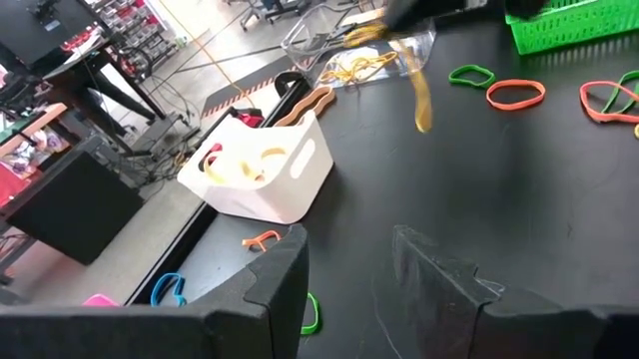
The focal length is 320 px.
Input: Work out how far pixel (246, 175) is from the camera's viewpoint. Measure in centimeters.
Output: 51.2 centimeters or so.
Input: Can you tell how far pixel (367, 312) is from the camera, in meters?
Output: It's 0.294 meters away.
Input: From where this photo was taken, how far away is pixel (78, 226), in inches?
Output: It's 86.5 inches away.
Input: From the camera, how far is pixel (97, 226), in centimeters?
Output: Around 228.9 centimeters.
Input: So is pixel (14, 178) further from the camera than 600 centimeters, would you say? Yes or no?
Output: No.
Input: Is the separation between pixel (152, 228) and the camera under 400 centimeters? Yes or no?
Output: Yes.
